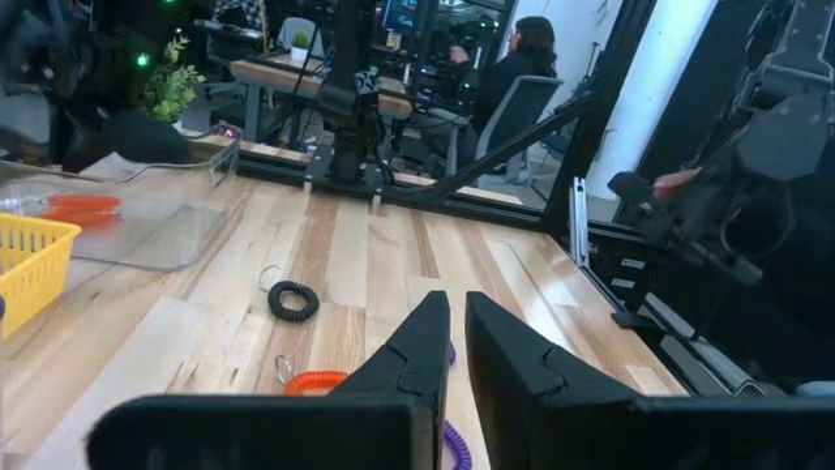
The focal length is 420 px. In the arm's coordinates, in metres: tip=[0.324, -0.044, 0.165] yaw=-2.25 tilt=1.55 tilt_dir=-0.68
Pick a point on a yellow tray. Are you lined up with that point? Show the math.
Yellow tray: pixel (35, 240)
Spot straight below the gripper: below the image
Offset right in the image ≈ -0.281 m
Offset up in the image ≈ 0.193 m
Image right, in the arm's axes = (cos(yaw), sin(yaw)) = (cos(-2.25), sin(-2.25)) = (-0.628, -0.778)
Image up, in the arm's axes = (-sin(yaw), cos(yaw)) = (0.778, -0.628)
Move = offset right × image right + offset up × image up = -0.281 × (-0.628, -0.778) + 0.193 × (0.778, -0.628) = (0.327, 0.097) m
Target = tip + move = (0.324, -0.044) + (0.327, 0.097) = (0.651, 0.053) m
Distance to move = √(0.327² + 0.097²) = 0.341 m
Lined up (within 0.02 m)? 0.341 ≥ 0.02, so no
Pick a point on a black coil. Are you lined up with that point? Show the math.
Black coil: pixel (291, 315)
Spot straight below the gripper: below the image
Offset right in the image ≈ -0.095 m
Offset up in the image ≈ 0.221 m
Image right, in the arm's axes = (cos(yaw), sin(yaw)) = (cos(-2.25), sin(-2.25)) = (-0.628, -0.778)
Image up, in the arm's axes = (-sin(yaw), cos(yaw)) = (0.778, -0.628)
Move = offset right × image right + offset up × image up = -0.095 × (-0.628, -0.778) + 0.221 × (0.778, -0.628) = (0.232, -0.065) m
Target = tip + move = (0.324, -0.044) + (0.232, -0.065) = (0.556, -0.109) m
Distance to move = √(0.232² + (-0.065)²) = 0.241 m
Lined up (within 0.02 m)? 0.241 ≥ 0.02, so no
